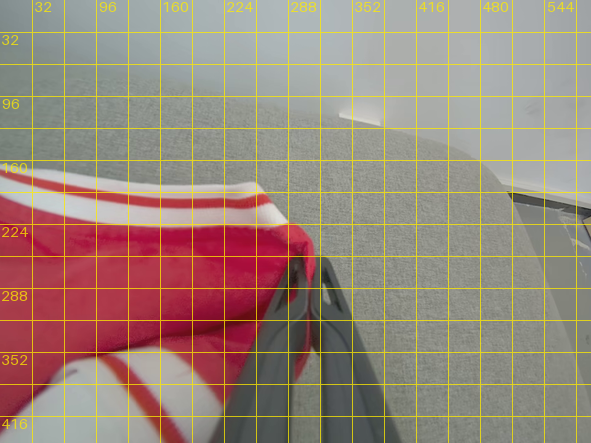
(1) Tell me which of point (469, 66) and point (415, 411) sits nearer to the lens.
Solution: point (415, 411)
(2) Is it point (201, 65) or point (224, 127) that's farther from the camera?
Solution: point (201, 65)
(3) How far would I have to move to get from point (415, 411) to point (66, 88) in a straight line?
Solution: 307 mm
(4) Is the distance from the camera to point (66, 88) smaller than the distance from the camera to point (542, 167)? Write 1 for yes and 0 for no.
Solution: 1
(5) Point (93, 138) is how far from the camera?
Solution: 201 mm
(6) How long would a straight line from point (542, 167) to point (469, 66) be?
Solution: 370 mm
